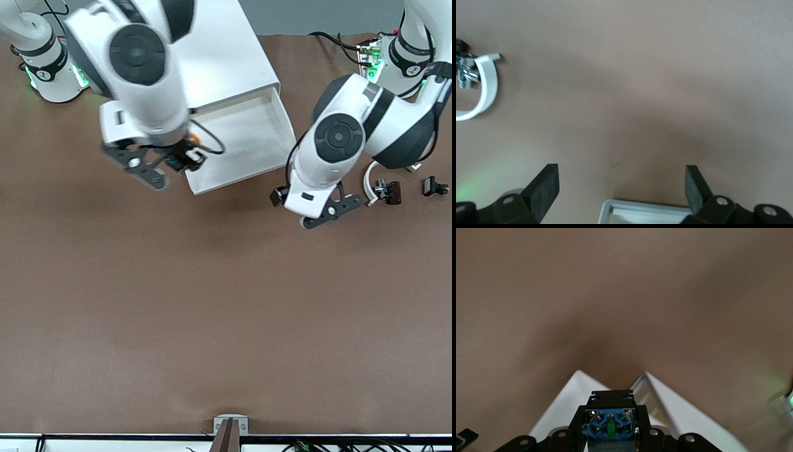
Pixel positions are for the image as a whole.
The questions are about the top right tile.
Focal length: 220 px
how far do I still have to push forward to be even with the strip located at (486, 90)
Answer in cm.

18 cm

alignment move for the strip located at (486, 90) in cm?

left 23 cm / up 5 cm

